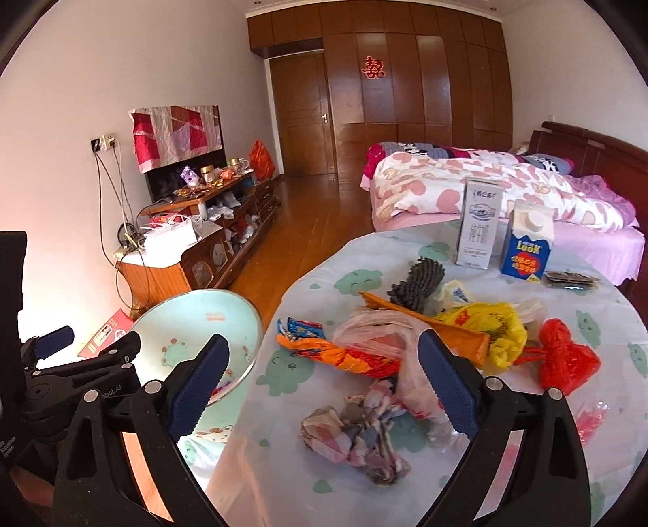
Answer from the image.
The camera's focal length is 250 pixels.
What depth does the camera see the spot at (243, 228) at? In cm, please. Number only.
165.6
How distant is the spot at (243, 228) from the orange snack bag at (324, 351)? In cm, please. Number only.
158.1
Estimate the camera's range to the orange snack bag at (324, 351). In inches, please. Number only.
8.0
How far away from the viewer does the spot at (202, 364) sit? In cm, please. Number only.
8.0
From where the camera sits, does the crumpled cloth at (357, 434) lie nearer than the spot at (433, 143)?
yes
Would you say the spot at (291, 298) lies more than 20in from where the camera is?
no
